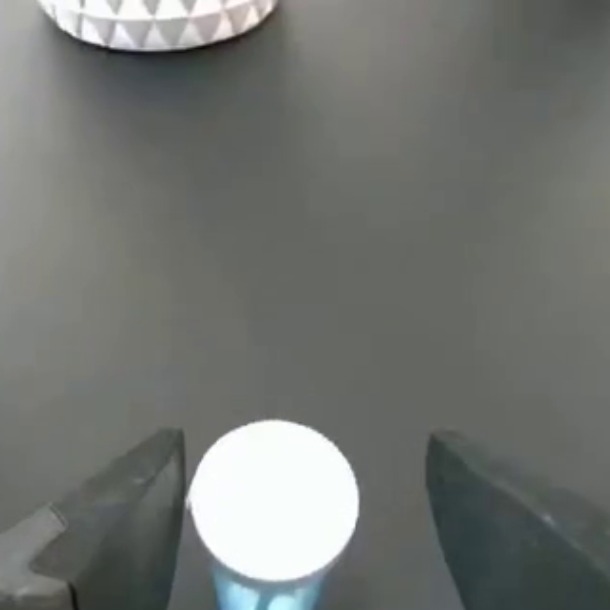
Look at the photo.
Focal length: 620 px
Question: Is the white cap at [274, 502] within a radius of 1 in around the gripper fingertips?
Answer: yes

